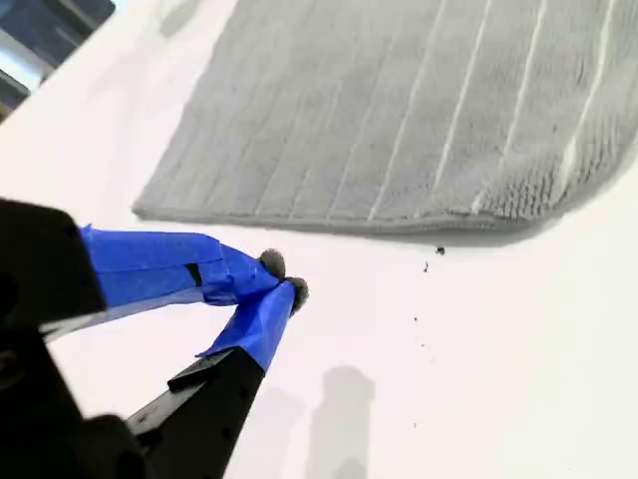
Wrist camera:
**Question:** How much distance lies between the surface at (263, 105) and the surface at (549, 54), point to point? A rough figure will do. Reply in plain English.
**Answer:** The surface at (263, 105) and the surface at (549, 54) are 16 cm apart.

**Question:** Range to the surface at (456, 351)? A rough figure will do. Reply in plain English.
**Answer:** The range from the camera to the surface at (456, 351) is 15 cm.

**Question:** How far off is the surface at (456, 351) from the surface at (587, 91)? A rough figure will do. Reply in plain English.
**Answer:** The surface at (456, 351) lies at a distance from the surface at (587, 91) of about 10 cm.

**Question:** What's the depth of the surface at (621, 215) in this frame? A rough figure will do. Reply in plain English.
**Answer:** The surface at (621, 215) is at a depth of 14 cm.

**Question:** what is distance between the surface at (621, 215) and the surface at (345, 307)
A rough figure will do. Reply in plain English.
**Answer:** The surface at (345, 307) lies at a distance from the surface at (621, 215) of about 10 cm.

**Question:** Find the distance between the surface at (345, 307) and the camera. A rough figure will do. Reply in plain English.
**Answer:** The photo places the surface at (345, 307) at a depth of 18 cm.

